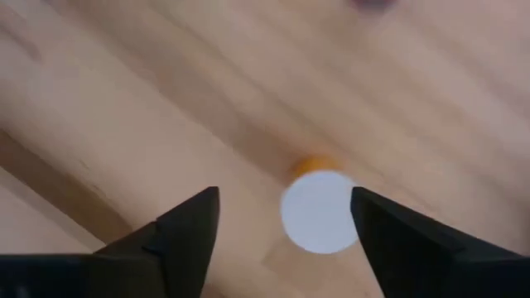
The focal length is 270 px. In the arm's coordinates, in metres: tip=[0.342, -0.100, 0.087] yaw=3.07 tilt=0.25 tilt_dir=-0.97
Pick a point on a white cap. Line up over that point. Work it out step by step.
White cap: at (319, 210)
Going straight down, the gripper lands at: (298, 153)
Gap right in the image ≈ 0.013 m
Gap up in the image ≈ -0.018 m
Image right, in the arm's axes = (cos(yaw), sin(yaw)) = (cos(3.07), sin(3.07)) = (-0.997, 0.072)
Image up, in the arm's axes = (-sin(yaw), cos(yaw)) = (-0.072, -0.997)
Move = gap right · image right + gap up · image up = 0.013 · (-0.997, 0.072) + (-0.018) · (-0.072, -0.997) = (-0.012, 0.019) m
Goal = tip + move = (0.342, -0.100) + (-0.012, 0.019) = (0.330, -0.081) m
Length of the move = √((-0.012)² + 0.019²) = 0.022 m
Lined up before the move (within 0.02 m)? 0.022 ≥ 0.02, so no
